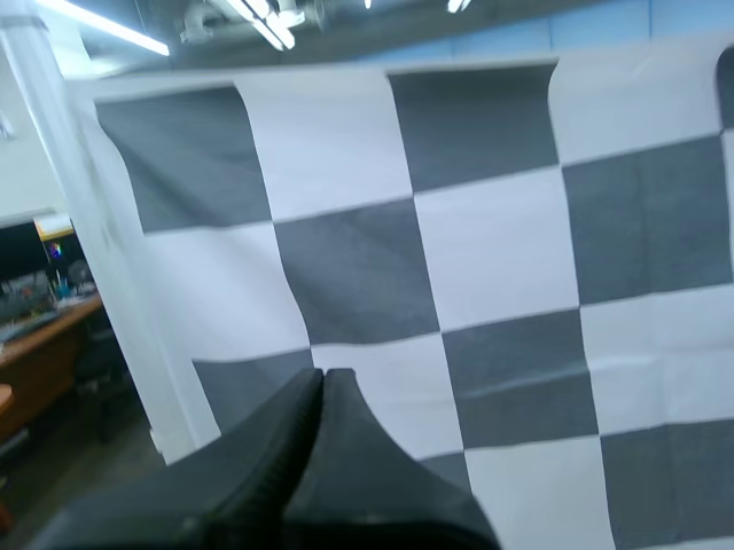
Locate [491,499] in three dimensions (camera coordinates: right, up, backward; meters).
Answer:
(0.147, -0.284, -0.548)

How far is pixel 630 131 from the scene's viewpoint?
0.452 meters

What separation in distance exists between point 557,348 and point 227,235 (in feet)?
1.328

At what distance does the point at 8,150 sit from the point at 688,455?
195.19 inches

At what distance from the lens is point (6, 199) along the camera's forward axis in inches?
154.29

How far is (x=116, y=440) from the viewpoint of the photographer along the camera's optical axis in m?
2.894

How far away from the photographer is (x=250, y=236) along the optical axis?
1.698ft

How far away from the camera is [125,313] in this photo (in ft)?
1.723

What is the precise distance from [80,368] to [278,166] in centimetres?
315.3

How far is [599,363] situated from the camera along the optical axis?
0.516m

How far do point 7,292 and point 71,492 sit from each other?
6.022 feet

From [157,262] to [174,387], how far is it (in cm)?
18.9

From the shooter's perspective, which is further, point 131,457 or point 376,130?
point 131,457

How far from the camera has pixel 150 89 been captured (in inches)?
19.71

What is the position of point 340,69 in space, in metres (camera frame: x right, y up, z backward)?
(-0.034, 0.209, -0.467)

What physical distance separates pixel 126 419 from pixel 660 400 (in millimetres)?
3438

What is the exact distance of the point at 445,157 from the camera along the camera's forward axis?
0.480 meters

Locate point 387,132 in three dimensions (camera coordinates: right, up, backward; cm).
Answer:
(1.6, 14.6, -48.0)

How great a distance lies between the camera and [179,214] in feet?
1.706

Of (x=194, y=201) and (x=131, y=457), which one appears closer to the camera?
(x=194, y=201)
